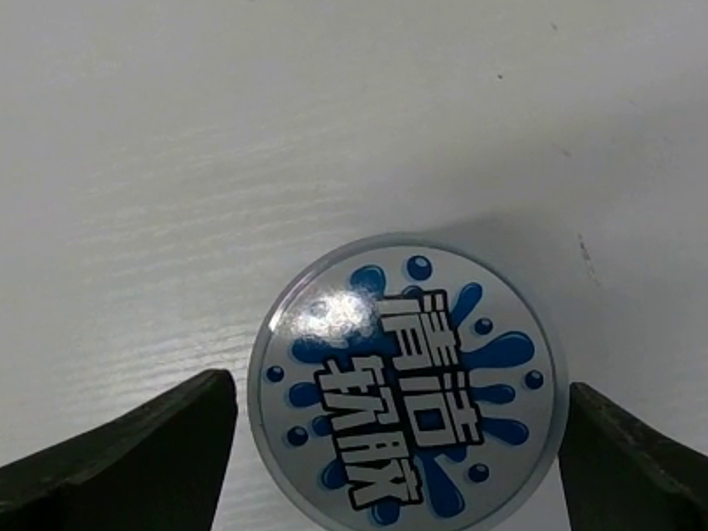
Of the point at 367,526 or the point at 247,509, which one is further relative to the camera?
the point at 247,509

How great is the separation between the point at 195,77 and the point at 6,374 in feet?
0.348

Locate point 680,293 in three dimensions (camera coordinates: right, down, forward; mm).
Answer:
(97, 8, 196)

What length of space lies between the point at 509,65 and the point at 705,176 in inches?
2.62

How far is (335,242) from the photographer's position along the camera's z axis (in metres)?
0.207

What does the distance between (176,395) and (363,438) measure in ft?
0.121

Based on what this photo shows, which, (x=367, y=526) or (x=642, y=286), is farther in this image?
(x=642, y=286)

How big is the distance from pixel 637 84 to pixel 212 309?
14.2cm

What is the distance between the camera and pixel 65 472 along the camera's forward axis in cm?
9.3

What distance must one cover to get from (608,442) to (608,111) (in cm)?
12.7

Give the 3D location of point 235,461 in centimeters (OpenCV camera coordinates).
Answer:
(-3.5, 5.9, 20.8)

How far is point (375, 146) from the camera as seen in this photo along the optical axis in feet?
0.679

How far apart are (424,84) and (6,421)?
0.162 meters

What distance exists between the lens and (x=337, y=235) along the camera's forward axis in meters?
0.207

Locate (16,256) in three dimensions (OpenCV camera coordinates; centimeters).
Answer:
(-10.1, -0.2, 21.7)

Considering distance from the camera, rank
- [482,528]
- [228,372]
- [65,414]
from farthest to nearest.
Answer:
[65,414] > [228,372] > [482,528]

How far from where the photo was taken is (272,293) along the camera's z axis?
8.21 inches

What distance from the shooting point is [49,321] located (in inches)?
8.47

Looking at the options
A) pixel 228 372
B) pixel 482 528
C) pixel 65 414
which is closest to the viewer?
pixel 482 528

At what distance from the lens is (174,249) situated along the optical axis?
212 mm

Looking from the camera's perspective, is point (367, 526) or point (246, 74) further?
point (246, 74)

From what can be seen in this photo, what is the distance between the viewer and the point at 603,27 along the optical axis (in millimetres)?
201

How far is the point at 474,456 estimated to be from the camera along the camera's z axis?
13.2cm
